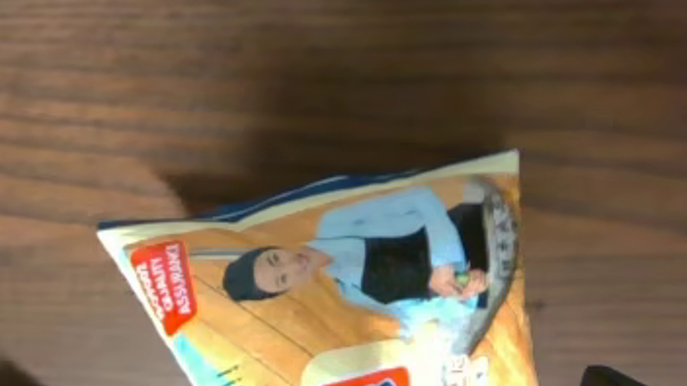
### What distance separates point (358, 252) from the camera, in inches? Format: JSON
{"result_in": 7}

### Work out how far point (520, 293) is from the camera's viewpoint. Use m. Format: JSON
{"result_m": 0.20}

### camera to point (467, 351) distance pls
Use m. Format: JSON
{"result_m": 0.19}

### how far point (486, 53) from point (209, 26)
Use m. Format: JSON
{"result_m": 0.10}

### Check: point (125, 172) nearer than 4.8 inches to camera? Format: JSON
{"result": false}

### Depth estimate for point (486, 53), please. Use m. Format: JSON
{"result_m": 0.24}

